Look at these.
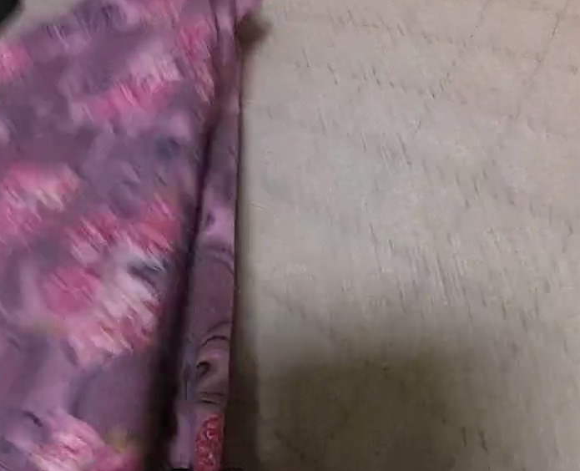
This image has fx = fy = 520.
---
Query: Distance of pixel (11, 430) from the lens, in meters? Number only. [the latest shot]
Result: 0.146
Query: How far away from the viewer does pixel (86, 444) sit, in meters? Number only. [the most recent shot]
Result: 0.129
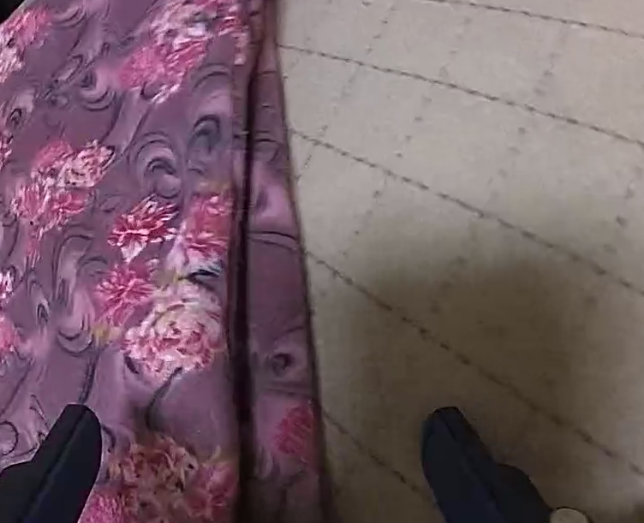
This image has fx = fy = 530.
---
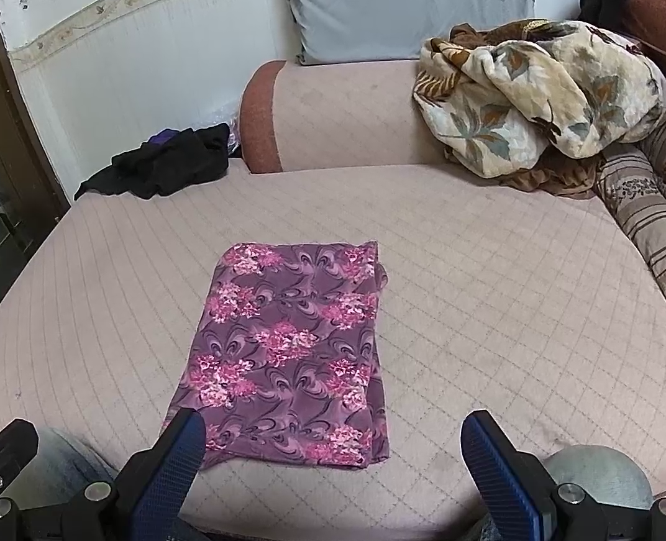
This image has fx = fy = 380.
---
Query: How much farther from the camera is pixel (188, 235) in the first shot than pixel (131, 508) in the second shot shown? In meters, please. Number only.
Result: 0.037
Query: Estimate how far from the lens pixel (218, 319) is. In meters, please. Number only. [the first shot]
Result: 0.149
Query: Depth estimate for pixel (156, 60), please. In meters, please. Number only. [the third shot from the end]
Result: 0.203
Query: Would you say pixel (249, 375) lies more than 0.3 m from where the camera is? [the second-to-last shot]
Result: no
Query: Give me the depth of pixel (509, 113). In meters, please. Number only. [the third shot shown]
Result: 0.606
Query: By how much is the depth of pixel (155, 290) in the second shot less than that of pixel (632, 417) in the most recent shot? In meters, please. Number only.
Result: 0.164
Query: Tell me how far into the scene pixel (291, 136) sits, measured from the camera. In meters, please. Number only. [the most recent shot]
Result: 0.797
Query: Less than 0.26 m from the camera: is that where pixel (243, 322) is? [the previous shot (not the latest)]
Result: yes
